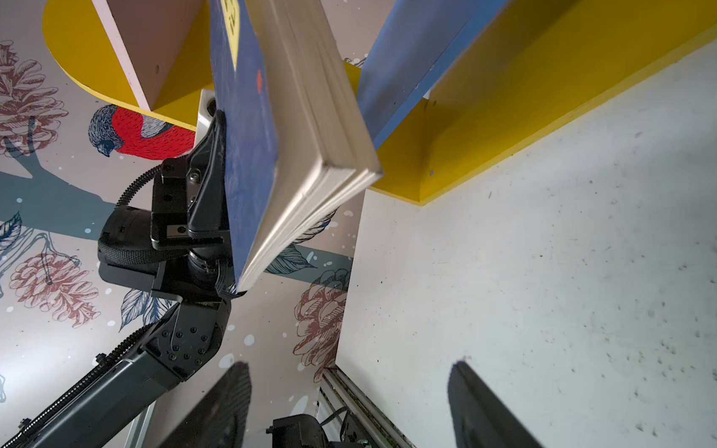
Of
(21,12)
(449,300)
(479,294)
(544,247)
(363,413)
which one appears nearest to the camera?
(544,247)

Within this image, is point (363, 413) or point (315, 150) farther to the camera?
point (363, 413)

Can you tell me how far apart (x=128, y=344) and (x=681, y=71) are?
52.6 cm

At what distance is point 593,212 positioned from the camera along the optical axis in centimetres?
23.2

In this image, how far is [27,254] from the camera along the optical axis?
55.5 cm

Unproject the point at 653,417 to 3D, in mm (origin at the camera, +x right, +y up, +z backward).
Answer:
(174, -107, -178)

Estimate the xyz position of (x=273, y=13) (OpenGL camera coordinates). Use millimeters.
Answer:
(-31, 71, -99)

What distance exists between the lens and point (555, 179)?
267 millimetres

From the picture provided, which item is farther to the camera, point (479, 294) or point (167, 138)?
point (167, 138)

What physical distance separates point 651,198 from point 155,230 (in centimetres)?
35.4

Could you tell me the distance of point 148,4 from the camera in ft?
0.87

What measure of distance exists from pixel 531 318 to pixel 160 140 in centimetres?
79.8

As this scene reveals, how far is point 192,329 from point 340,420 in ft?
1.31

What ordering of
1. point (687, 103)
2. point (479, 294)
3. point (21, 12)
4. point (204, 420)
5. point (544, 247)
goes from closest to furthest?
point (204, 420)
point (687, 103)
point (544, 247)
point (479, 294)
point (21, 12)

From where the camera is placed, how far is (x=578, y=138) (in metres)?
0.26

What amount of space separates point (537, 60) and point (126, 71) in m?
0.43

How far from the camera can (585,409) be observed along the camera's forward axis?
209 mm

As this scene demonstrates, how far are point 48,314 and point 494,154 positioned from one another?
2.775 ft

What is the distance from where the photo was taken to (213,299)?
0.978ft

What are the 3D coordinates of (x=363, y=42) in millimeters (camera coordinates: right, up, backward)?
(12, 434, -707)

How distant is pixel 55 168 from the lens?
1.929ft

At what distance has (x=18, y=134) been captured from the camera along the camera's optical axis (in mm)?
571

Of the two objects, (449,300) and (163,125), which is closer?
(449,300)
